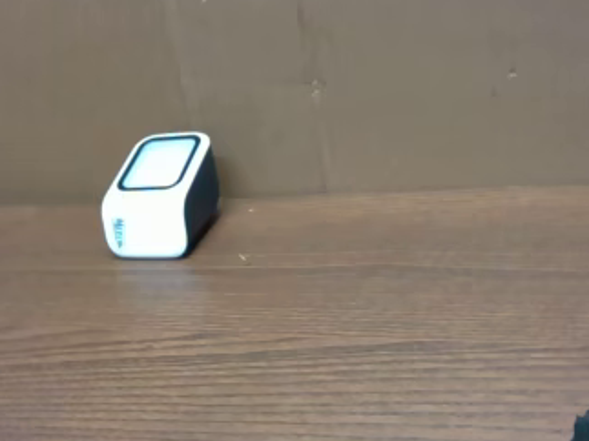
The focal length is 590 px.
The surface at (535, 389) lies at roughly 346 millimetres from the camera.
The surface at (42, 68) lies at roughly 690 millimetres from the camera.
The surface at (181, 135) lies at roughly 621 millimetres from the camera.
The surface at (37, 97) lies at roughly 710 millimetres from the camera.
